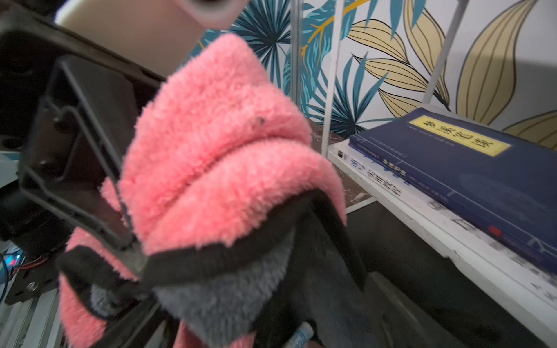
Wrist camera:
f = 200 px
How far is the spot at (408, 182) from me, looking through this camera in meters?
around 0.196 m

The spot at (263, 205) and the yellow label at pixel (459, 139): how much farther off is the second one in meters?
around 0.170 m

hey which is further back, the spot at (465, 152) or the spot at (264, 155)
the spot at (465, 152)

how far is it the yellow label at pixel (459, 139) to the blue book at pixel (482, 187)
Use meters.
around 0.077 m

